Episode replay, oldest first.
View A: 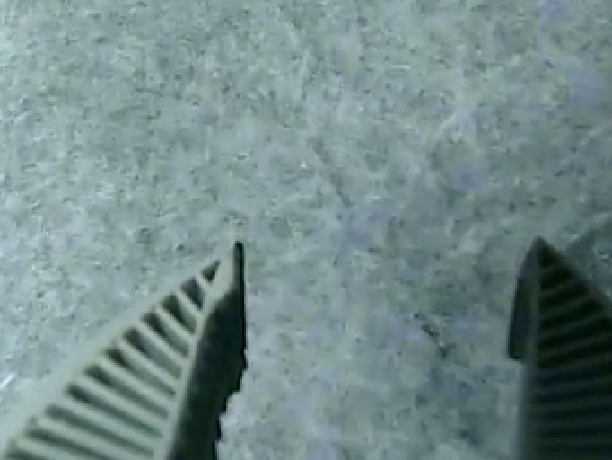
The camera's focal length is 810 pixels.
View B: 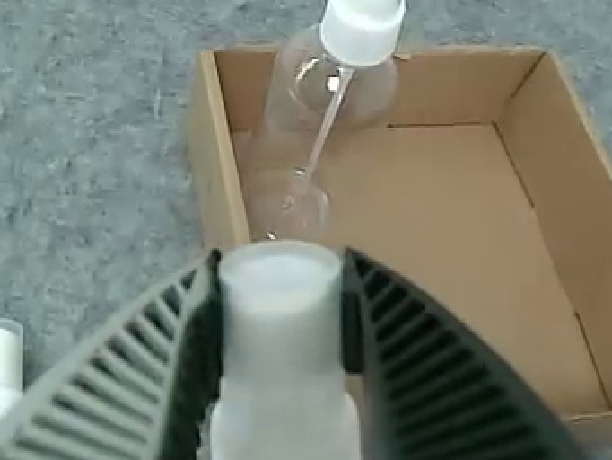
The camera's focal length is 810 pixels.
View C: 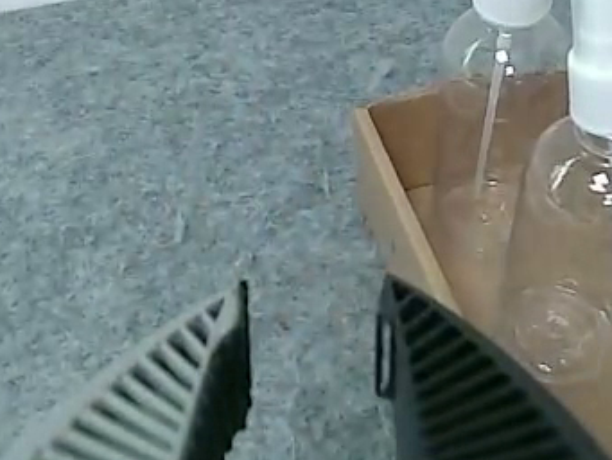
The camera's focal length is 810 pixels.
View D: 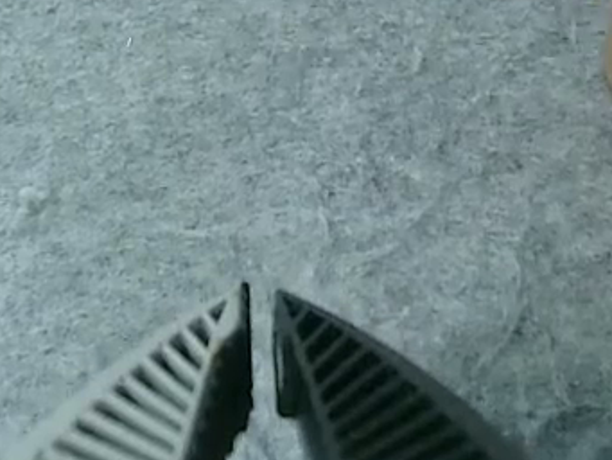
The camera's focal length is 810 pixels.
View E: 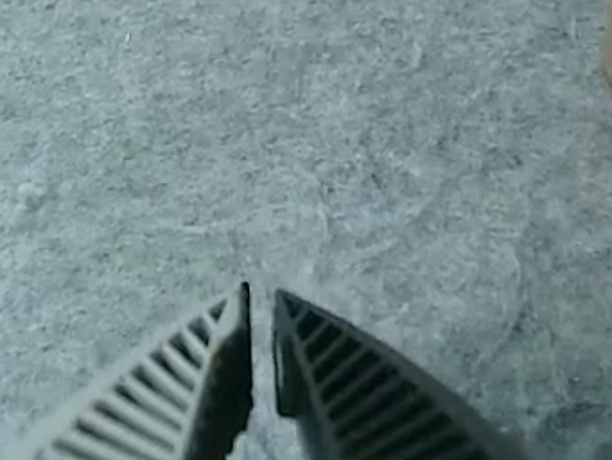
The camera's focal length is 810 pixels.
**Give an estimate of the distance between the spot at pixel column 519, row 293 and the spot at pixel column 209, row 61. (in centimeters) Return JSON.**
{"answer_cm": 17.3}

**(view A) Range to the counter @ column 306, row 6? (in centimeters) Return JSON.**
{"answer_cm": 21.3}

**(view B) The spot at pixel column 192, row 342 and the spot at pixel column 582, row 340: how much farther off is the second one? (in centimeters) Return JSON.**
{"answer_cm": 28.8}

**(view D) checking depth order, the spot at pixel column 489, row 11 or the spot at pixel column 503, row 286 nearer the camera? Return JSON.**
{"answer": "spot at pixel column 503, row 286"}

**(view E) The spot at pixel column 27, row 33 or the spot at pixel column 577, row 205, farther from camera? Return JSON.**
{"answer": "spot at pixel column 27, row 33"}

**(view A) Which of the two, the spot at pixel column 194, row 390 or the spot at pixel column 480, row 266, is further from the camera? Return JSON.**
{"answer": "spot at pixel column 480, row 266"}

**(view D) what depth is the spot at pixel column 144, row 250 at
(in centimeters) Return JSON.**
{"answer_cm": 31.7}

